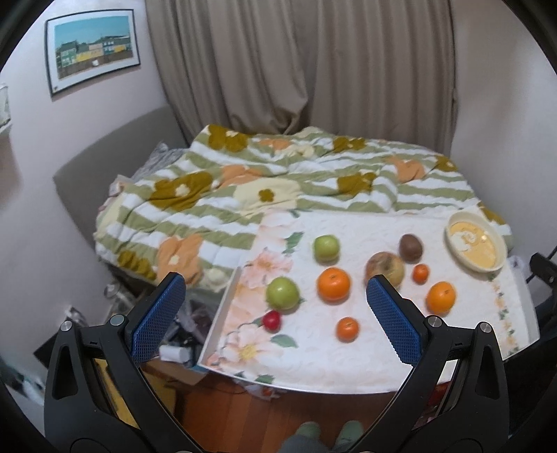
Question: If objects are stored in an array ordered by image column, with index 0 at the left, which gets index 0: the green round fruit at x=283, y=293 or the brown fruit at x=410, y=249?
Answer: the green round fruit

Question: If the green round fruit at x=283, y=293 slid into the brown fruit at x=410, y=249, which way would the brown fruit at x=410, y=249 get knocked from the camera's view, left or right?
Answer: right

